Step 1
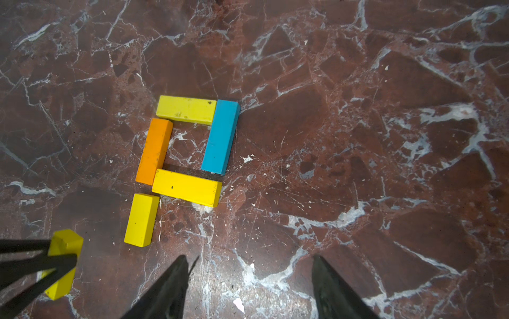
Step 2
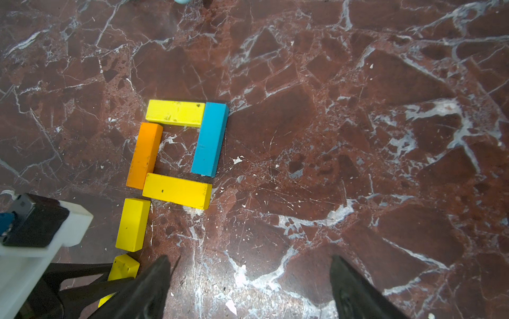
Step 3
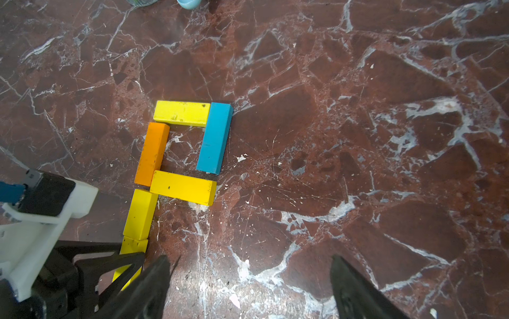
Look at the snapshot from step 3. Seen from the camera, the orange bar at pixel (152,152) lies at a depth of 260 millimeters.
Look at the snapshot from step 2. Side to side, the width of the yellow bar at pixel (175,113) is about 32 millimeters.
